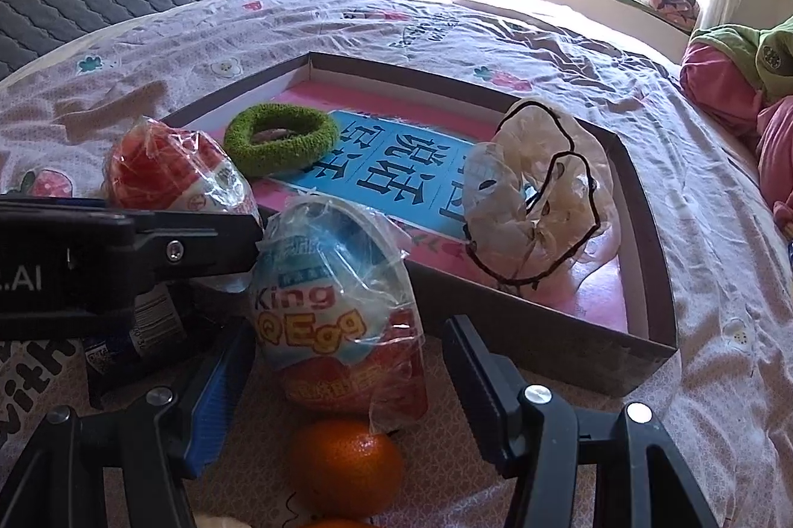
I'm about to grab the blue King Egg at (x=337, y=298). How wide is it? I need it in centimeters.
Approximately 4.8 cm.
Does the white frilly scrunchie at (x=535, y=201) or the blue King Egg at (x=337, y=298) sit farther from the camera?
The white frilly scrunchie, I'd say.
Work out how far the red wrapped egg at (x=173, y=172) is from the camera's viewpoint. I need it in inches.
Somewhere near 4.3 in.
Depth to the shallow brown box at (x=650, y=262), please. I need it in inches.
That's 5.8 in.
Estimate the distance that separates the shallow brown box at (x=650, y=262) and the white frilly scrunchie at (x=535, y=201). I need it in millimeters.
They're about 76 mm apart.
